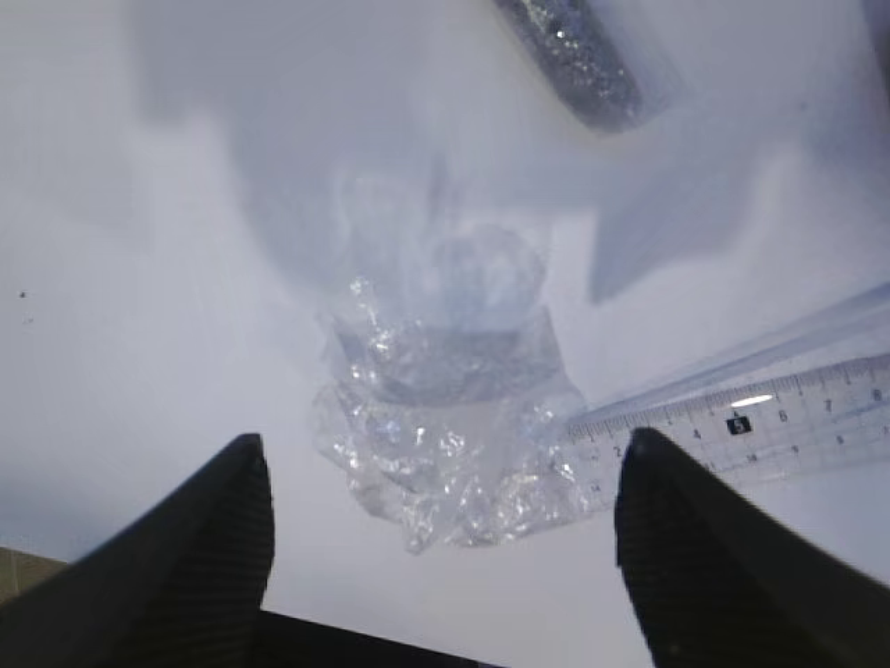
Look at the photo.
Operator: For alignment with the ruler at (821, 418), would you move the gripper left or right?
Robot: right
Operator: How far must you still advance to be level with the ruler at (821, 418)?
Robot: 0.036 m
